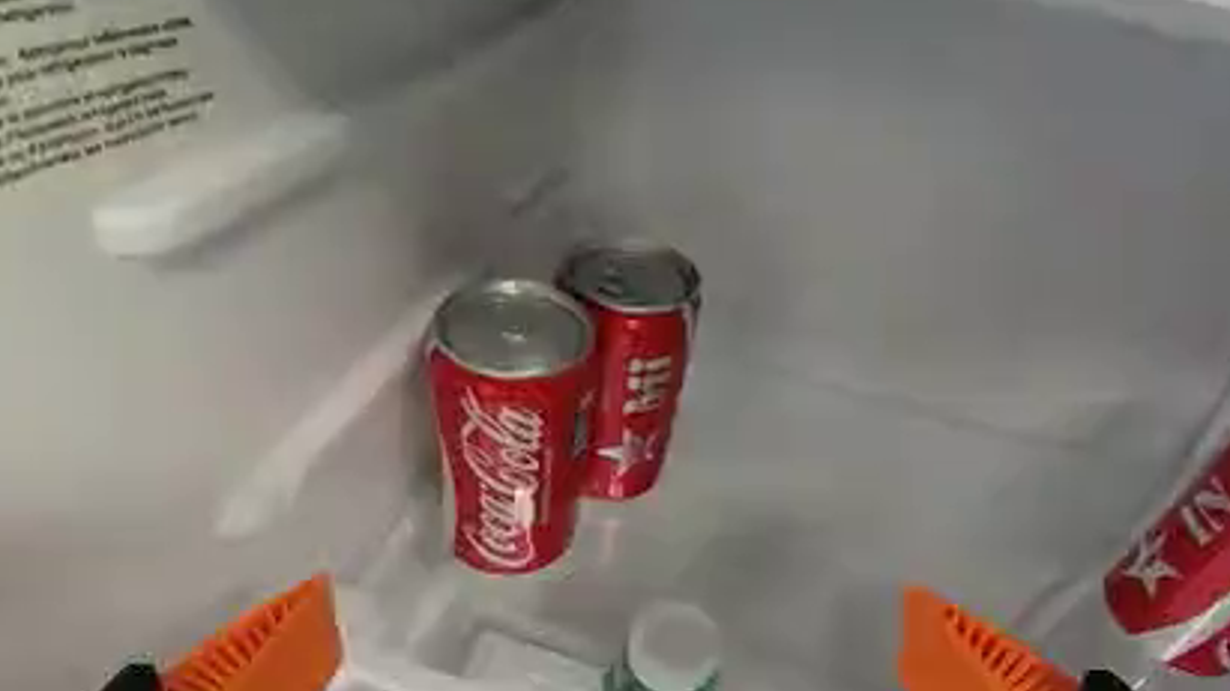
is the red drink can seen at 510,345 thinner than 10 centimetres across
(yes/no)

yes

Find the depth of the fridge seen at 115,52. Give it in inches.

It's roughly 5.0 inches from the lens.

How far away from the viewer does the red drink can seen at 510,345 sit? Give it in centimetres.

The red drink can seen at 510,345 sits about 23.3 centimetres away.

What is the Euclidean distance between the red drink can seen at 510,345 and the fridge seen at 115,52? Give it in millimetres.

I get 125 millimetres.

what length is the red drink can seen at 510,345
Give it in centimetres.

Somewhere around 11.2 centimetres.

